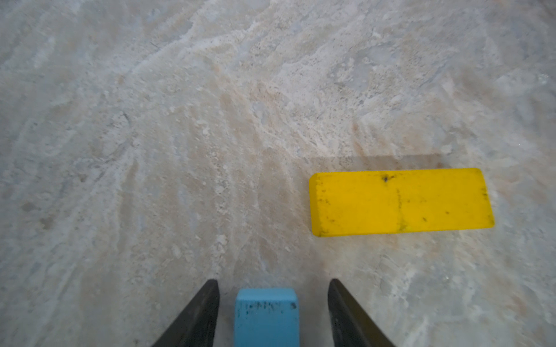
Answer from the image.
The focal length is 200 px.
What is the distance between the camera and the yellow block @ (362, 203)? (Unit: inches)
4 in.
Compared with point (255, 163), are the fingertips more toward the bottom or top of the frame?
Bottom.
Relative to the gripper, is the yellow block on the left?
No.
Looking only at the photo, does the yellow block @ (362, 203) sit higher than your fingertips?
Yes.
